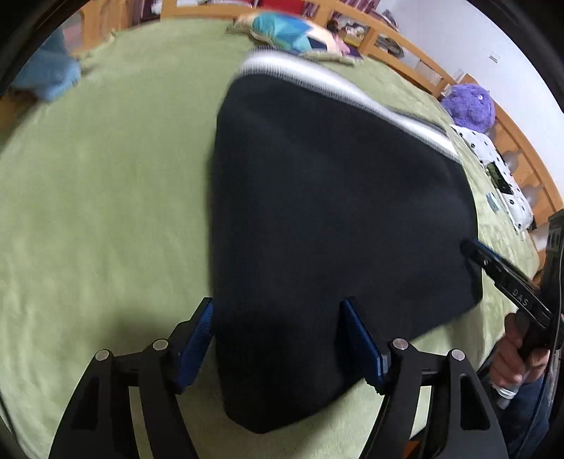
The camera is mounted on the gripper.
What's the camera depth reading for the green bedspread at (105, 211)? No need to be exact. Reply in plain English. Looks like 12 cm.
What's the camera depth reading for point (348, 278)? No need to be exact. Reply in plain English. Looks like 12 cm.
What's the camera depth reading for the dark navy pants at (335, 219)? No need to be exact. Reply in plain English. Looks like 13 cm.
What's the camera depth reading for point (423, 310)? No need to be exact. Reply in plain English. Looks like 14 cm.
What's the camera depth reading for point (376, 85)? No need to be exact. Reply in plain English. Looks like 47 cm.
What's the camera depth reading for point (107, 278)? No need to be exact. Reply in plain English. Looks like 10 cm.
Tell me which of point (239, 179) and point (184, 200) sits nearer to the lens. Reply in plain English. The closer one is point (239, 179).
